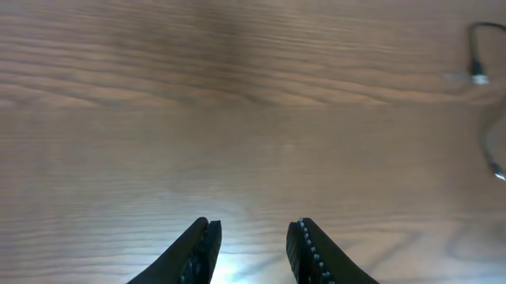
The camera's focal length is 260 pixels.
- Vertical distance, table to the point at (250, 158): 0.00 m
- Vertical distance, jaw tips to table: 0.20 m
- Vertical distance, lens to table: 0.30 m
